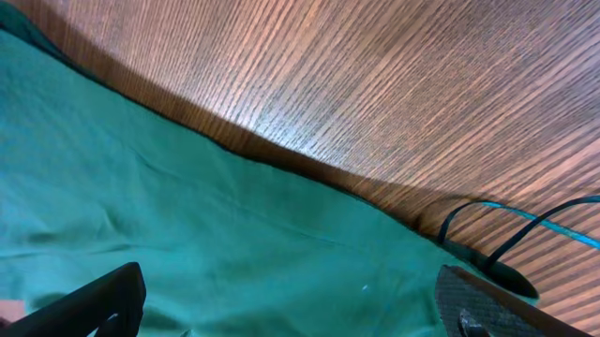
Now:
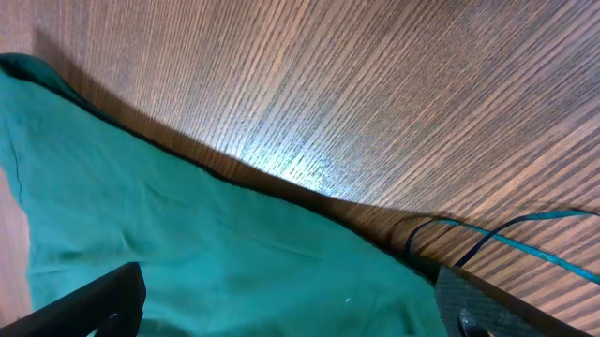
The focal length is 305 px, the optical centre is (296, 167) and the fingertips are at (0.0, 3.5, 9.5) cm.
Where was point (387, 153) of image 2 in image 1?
[429, 127]
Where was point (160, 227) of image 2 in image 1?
[153, 205]
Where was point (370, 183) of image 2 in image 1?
[405, 159]
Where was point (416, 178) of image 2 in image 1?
[459, 155]
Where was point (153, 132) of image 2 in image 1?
[150, 96]
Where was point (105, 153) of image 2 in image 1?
[90, 120]
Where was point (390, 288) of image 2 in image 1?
[416, 275]
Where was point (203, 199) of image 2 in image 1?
[207, 175]
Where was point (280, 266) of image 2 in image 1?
[291, 250]
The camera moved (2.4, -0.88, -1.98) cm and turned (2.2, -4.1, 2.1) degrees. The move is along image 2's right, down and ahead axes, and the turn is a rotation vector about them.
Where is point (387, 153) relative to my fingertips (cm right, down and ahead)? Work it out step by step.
In image 1: (429, 127)
Lens distortion: small
Without the rotation = (429, 127) rotated by (-2.2, 4.1, -2.1) degrees = (454, 132)
Shift in x = 454 − 387 = 67 px
Pixels from centre = 454 − 296 = 158 px
Depth = (focal length × move right − pixels from centre × move ahead) / shift = (305 × 2.4 − 158 × (-1.98)) / 67 = (732 − (-312.84)) / 67 = 1044.84 / 67 = 15.6 cm
Right of the camera = (x − centre x) × depth / focal length = (387 − 296) × 15.6 / 305 = 4.7 cm
Down from the camera = (y − centre y) × depth / focal length = (153 − 167) × 15.6 / 305 = -0.7 cm
Offset = (right, down, depth) − fingertips = (4.7, -0.7, 15.6) − (0.0, 3.5, 9.5) = (4.7, -4.2, 6.1) cm
Would the fingertips close on that exact spot? no
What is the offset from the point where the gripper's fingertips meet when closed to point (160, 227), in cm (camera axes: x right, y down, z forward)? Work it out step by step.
In image 1: (153, 205)
Lens distortion: small
Without the rotation = (153, 205) rotated by (-2.2, 4.1, -2.1) degrees = (180, 220)
Shift in x = 180 − 160 = 20 px
Pixels from centre = 180 − 296 = -116 px
Depth = (focal length × move right − pixels from centre × move ahead) / shift = (305 × 2.4 − (-116) × (-1.98)) / 20 = (732 − 229.68) / 20 = 502.32 / 20 = 25.1 cm
Right of the camera = (x − centre x) × depth / focal length = (160 − 296) × 25.1 / 305 = -11.2 cm
Down from the camera = (y − centre y) × depth / focal length = (227 − 167) × 25.1 / 305 = 4.9 cm
Offset = (right, down, depth) − fingertips = (-11.2, 4.9, 25.1) − (0.0, 3.5, 9.5) = (-11.2, 1.4, 15.6) cm
Would the fingertips close on that exact spot? no
